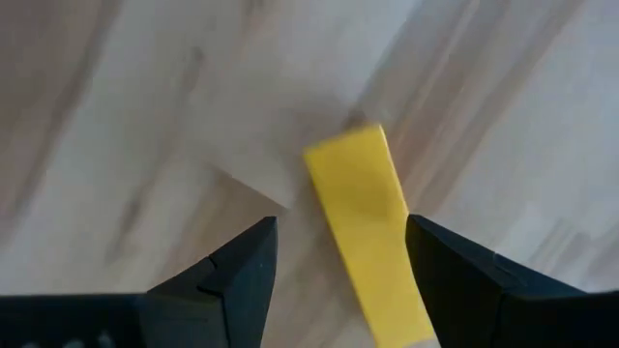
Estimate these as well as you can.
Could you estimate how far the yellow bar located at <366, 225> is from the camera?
roughly 0.117 metres

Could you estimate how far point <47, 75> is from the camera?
roughly 0.109 metres

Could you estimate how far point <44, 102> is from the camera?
roughly 0.111 metres

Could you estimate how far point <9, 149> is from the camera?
roughly 0.113 metres

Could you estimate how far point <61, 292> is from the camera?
roughly 0.125 metres

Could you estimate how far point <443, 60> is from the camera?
roughly 0.120 metres

